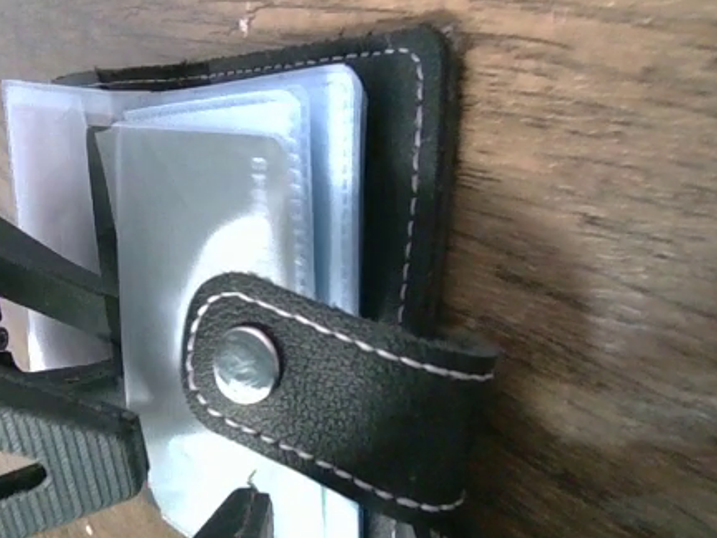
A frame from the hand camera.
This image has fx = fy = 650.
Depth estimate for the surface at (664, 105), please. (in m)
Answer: 0.067
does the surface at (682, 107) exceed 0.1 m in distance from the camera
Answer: Nope
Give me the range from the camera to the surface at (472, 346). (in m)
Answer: 0.080
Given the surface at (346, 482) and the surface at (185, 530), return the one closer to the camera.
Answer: surface at (346, 482)
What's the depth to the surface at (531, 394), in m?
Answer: 0.082
